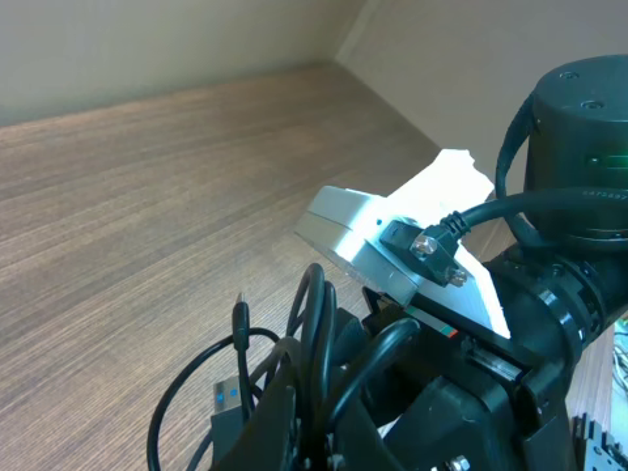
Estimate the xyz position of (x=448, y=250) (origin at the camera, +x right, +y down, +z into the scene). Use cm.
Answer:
(4.2, 0.5, 13.2)

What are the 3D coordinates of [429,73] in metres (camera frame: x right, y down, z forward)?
(0.245, -0.342, 0.896)

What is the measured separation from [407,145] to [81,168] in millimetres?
608

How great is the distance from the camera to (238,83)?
730mm

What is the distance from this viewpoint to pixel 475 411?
0.135 metres

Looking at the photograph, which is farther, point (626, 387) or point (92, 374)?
point (626, 387)

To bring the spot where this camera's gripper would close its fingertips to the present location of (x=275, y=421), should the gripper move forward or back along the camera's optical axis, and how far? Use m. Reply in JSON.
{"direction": "back", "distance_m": 0.028}

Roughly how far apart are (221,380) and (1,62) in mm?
390

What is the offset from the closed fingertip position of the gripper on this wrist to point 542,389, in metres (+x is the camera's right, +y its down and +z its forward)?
(0.075, 0.016, 0.042)

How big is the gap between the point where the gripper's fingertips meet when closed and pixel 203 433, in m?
0.310

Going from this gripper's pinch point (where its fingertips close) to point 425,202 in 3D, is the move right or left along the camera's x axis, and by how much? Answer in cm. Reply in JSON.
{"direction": "right", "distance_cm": 3.8}

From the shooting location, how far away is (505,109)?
2.764 ft

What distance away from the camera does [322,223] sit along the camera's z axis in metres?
0.152

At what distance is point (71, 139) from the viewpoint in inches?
19.39

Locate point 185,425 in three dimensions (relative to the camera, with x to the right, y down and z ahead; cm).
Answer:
(-10.9, 16.1, 35.6)

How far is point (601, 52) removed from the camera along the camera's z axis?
725 mm

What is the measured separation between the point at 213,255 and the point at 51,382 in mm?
199

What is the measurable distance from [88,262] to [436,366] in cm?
36.7

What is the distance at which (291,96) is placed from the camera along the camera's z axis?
2.564 feet

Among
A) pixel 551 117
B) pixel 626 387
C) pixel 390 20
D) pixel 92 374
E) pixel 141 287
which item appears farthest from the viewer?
pixel 626 387

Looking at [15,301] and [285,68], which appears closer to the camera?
[15,301]

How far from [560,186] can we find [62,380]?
1.212 feet

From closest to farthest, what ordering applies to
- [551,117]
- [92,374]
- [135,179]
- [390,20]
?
[551,117] → [92,374] → [135,179] → [390,20]

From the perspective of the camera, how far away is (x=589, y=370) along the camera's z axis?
664 mm

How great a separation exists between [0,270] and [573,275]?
42.9 centimetres

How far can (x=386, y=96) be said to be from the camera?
38.07 inches

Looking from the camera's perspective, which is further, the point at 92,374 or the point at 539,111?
the point at 92,374
